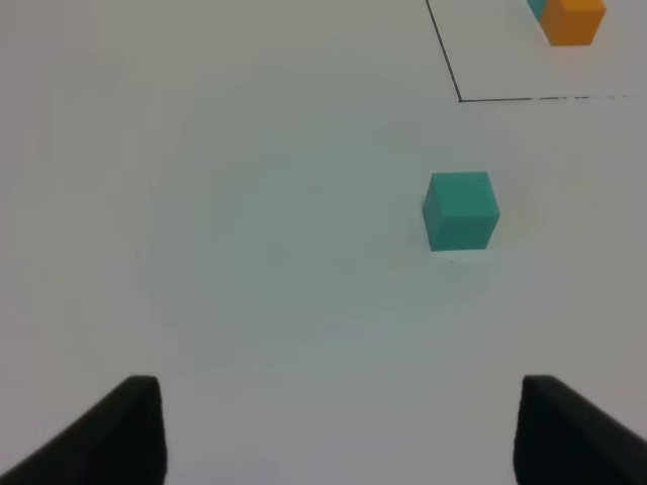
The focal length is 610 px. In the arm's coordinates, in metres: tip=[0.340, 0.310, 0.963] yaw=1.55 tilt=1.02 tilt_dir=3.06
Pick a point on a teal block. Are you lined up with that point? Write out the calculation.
Teal block: pixel (462, 211)
Where the gripper would land if it went straight down: below the picture
Error right in the picture ≈ 0.105 m
Error up in the picture ≈ 0.207 m
Picture right, in the arm's axes = (cos(yaw), sin(yaw)) = (cos(1.55), sin(1.55)) = (0.021, 1.000)
Picture up, in the arm's axes = (-sin(yaw), cos(yaw)) = (-1.000, 0.021)
Move = error right × picture right + error up × picture up = 0.105 × (0.021, 1.000) + 0.207 × (-1.000, 0.021) = (-0.205, 0.109) m
New position = tip + move = (0.340, 0.310) + (-0.205, 0.109) = (0.135, 0.419) m
Distance to move = √((-0.205)² + 0.109²) = 0.232 m
Lined up (within 0.02 m)? 0.232 ≥ 0.02, so no
